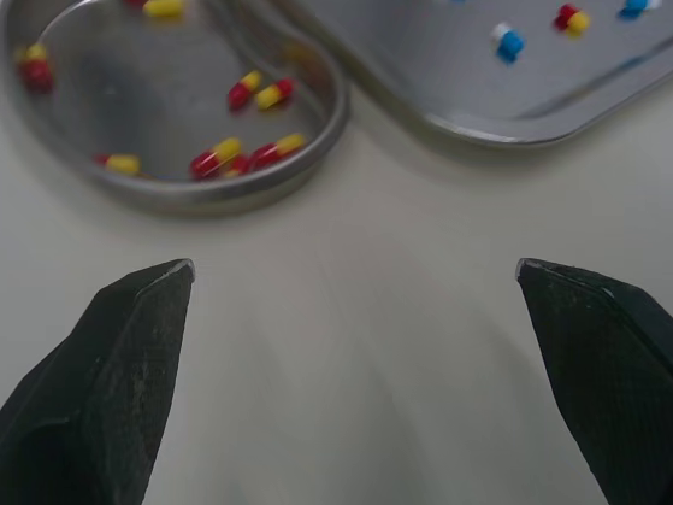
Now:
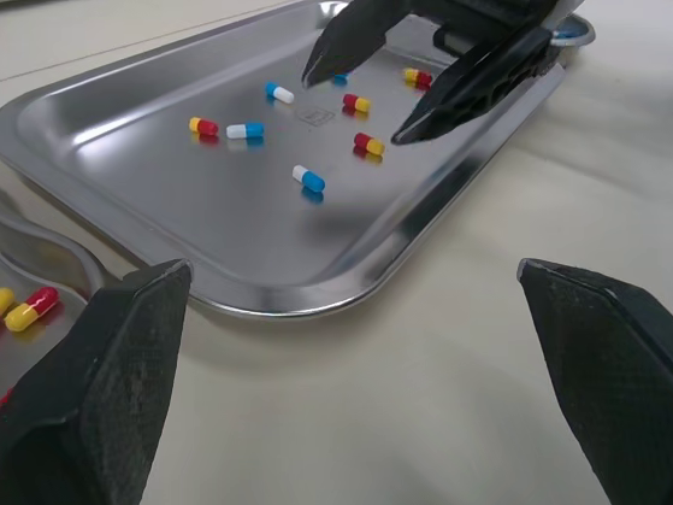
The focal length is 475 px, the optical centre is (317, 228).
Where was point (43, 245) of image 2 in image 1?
[291, 43]
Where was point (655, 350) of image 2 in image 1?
on the gripper
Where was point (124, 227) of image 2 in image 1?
[359, 40]
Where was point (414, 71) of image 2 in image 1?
out of view
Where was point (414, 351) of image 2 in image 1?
[572, 201]
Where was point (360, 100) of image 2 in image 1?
out of view
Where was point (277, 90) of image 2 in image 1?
out of view
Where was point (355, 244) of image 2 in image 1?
[541, 103]
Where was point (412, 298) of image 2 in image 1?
[580, 161]
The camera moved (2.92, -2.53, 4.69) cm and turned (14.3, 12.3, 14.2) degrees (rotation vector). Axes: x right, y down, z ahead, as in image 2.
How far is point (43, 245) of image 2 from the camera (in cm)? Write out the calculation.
In image 1: (291, 43)
Lens distortion: small
With the camera's turn undone = (291, 43) rotated by (-14.3, -12.3, -14.2) degrees = (161, 188)
Disparity in x = 161 - 43 = 118 px
Pixels from centre = 161 - 317 = -156 px
Depth = (focal length * move right - pixels from centre * move ahead) / disparity = (475 * 2.92 - (-156) * 4.69) / 118 = (1387 - (-731.64)) / 118 = 2118.64 / 118 = 18.0 cm
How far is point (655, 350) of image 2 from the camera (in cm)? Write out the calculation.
In image 1: it moves with the camera, so can't triangulate
Depth ≈ 6.3 cm
